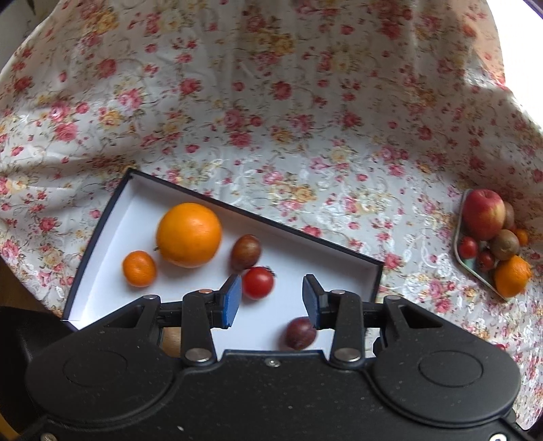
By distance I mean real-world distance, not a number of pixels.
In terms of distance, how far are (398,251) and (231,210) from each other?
219 mm

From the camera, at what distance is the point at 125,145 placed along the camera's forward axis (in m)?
0.258

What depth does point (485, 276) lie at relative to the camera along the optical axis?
29.4 centimetres

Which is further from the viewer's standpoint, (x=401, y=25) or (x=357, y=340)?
(x=401, y=25)

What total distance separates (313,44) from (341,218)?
0.737 ft

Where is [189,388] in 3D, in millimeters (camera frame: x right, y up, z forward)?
(-20, -39, 47)

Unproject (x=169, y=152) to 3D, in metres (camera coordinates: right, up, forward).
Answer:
(-0.143, 0.094, 0.316)

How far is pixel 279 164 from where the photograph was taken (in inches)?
13.46

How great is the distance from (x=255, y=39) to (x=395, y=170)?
0.270 m

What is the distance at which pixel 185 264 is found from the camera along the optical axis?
241 mm

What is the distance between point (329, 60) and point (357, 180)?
169mm

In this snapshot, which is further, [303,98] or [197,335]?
[303,98]

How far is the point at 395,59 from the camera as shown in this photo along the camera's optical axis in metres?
0.250

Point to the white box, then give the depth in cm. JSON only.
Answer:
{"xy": [112, 237], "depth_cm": 28.0}

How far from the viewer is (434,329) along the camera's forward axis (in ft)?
0.209

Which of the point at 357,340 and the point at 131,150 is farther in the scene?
the point at 131,150

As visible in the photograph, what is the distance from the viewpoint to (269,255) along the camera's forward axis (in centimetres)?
28.7

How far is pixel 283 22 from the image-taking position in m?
0.227
